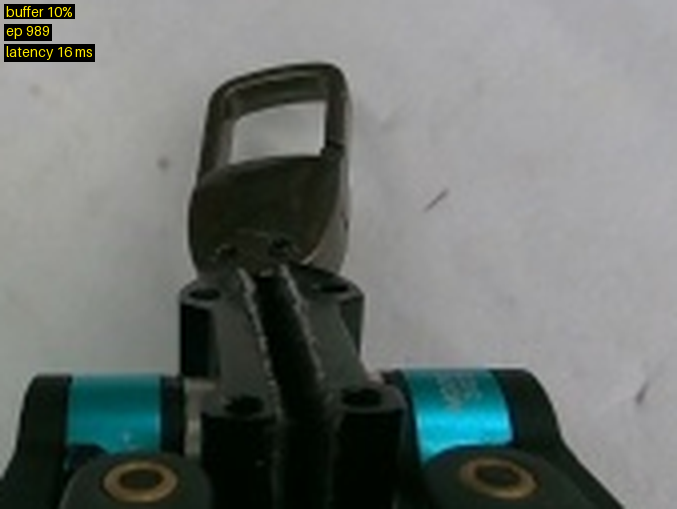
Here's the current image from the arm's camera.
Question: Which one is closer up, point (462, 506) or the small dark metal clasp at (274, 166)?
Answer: Point (462, 506)

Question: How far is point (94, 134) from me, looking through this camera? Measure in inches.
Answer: Roughly 5.7 inches

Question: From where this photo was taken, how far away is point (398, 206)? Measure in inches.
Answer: Roughly 5.7 inches

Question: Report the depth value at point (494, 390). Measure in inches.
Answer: Roughly 3.5 inches

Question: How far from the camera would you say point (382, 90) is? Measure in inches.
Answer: Roughly 5.8 inches

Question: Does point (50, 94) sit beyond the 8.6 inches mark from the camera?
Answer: No

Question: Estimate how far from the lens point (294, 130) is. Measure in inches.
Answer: Roughly 5.9 inches

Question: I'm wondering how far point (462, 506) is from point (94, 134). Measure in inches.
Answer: Roughly 3.8 inches

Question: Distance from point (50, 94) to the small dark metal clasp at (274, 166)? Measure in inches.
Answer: Roughly 2.0 inches

